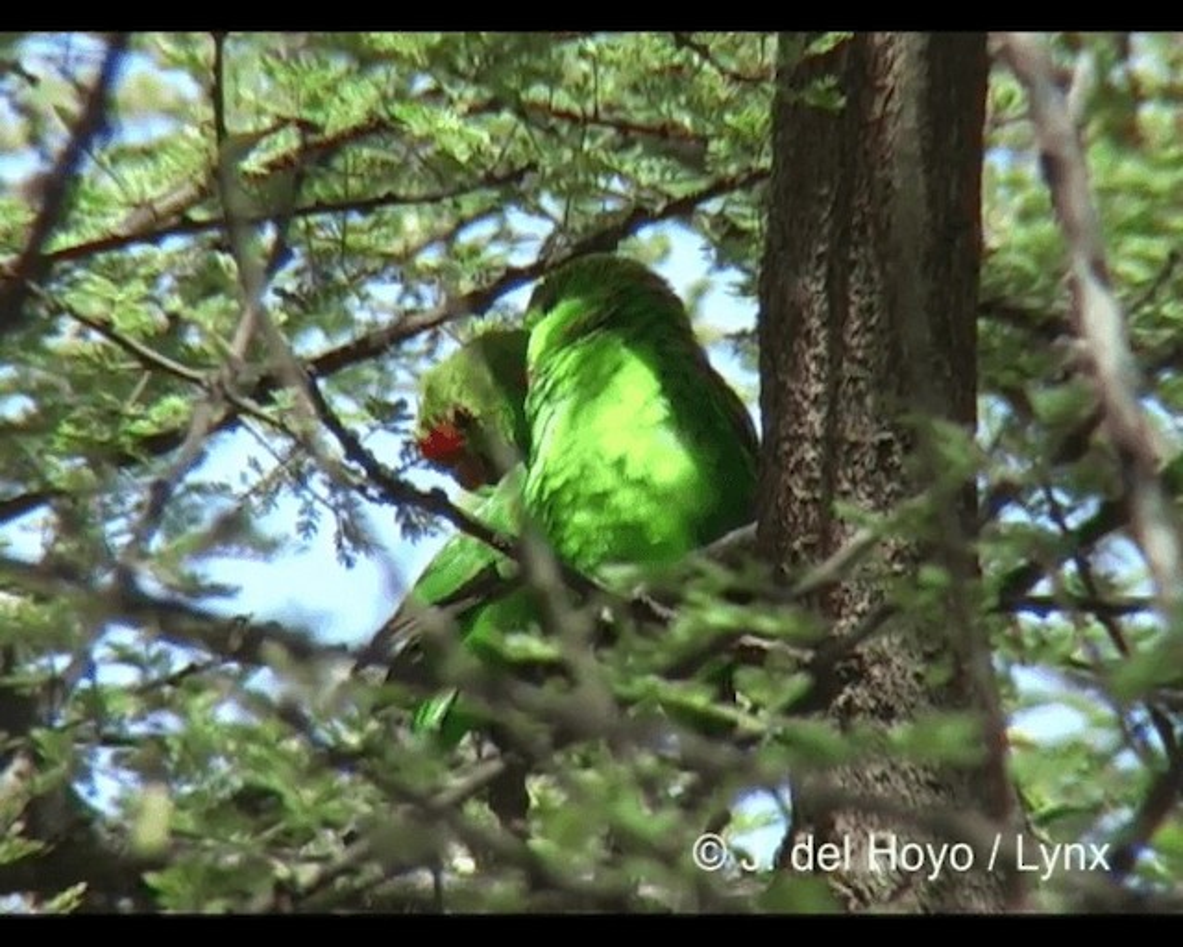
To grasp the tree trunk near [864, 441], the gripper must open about 2.4 inches.
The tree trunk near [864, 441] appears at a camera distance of 32.7 inches.
